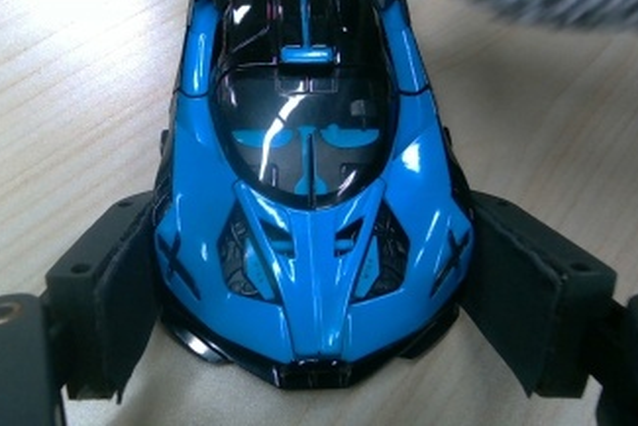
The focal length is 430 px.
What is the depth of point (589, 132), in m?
0.13
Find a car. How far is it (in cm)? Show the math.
Location: (311, 203)
Edge pixels: (159, 171), (460, 171)
Apparent size = 460 - 159 = 301 px
Real size ~ 5.9 cm
Distance from the camera = focal length * real size / apparent size = 430 * 5.9 / 301 = 8.4 cm
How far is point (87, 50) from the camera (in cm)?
14.5
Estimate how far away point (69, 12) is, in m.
0.15
